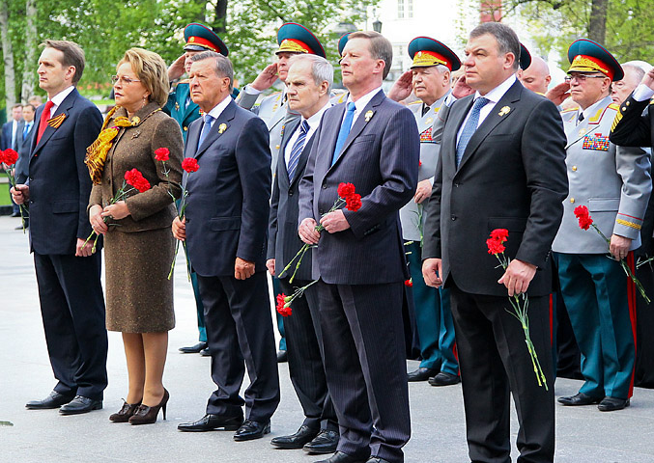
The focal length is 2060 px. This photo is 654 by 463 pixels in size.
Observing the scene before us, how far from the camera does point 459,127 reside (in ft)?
30.7

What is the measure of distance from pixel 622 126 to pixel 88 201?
3.26 meters

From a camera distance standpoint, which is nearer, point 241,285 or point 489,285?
point 489,285

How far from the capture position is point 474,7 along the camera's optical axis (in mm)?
49100

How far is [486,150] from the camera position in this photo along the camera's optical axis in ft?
29.6

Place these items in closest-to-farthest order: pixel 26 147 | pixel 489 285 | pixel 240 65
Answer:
pixel 489 285 → pixel 26 147 → pixel 240 65

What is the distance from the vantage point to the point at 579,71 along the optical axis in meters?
13.1

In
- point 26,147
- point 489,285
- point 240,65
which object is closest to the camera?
point 489,285

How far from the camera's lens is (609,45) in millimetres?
41732

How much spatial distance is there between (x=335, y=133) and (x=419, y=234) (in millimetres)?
4815

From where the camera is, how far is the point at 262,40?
50.1m

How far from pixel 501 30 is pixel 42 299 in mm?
4907

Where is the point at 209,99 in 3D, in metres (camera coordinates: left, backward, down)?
(0.66, -11.54, -0.74)

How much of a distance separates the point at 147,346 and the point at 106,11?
3952 cm

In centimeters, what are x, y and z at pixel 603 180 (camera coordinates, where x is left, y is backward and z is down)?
(-173, -1289, -32)

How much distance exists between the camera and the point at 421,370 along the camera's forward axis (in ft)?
47.7

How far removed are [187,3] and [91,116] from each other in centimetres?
3577

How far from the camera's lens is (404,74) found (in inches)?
645

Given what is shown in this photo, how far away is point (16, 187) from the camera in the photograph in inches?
512

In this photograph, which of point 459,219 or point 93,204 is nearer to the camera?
point 459,219

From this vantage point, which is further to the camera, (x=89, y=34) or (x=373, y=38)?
(x=89, y=34)

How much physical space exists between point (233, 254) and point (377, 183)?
166 cm

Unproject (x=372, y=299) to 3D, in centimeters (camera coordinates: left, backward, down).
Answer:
(-22, -986, 33)
